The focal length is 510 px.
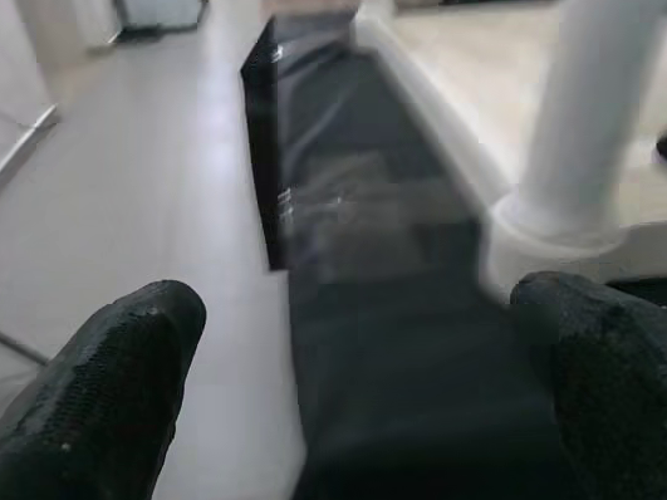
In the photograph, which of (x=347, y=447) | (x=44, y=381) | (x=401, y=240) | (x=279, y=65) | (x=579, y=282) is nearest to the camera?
(x=44, y=381)

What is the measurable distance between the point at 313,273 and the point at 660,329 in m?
0.232

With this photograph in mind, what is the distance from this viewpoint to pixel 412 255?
0.997 ft

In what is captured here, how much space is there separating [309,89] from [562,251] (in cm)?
37.2

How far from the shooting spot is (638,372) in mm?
69

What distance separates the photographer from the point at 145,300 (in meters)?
0.085

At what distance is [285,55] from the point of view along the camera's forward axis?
641 mm

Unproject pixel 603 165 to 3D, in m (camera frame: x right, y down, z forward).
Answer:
(0.118, -0.037, 0.225)

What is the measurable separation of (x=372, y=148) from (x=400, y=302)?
18.0cm

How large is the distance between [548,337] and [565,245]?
166 mm

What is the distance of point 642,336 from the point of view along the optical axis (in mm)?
71

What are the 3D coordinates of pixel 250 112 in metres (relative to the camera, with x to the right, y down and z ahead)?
(-0.122, -0.202, 0.747)

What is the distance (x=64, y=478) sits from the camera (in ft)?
0.189

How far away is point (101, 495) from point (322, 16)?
2.720ft

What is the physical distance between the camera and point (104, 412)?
2.56 inches

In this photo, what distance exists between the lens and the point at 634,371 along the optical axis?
0.226 ft

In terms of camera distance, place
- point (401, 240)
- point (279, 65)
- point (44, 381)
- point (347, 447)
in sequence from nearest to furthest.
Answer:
1. point (44, 381)
2. point (347, 447)
3. point (401, 240)
4. point (279, 65)

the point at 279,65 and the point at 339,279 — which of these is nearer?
the point at 339,279

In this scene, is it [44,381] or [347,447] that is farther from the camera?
[347,447]

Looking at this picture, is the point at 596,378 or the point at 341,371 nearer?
the point at 596,378

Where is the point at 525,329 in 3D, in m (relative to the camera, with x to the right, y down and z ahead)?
(0.036, 0.015, 0.096)

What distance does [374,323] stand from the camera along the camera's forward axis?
261 millimetres
